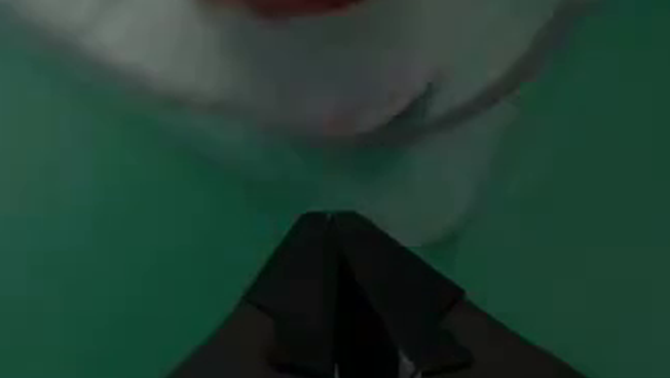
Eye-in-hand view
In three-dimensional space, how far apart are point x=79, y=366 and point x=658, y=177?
18.5 centimetres
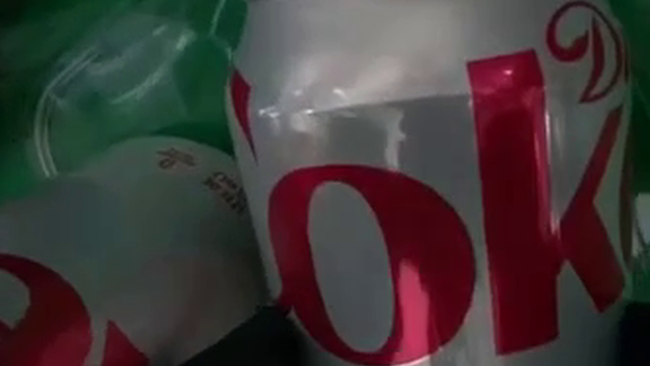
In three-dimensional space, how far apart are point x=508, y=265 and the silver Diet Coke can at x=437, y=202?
1.3 centimetres
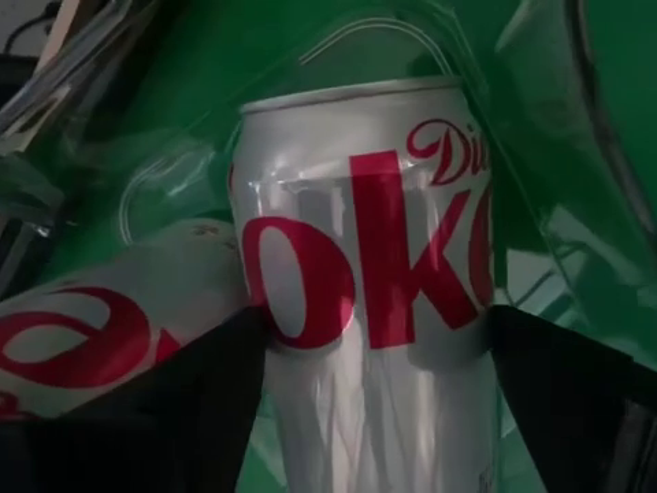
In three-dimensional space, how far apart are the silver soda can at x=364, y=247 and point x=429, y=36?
7.5 centimetres
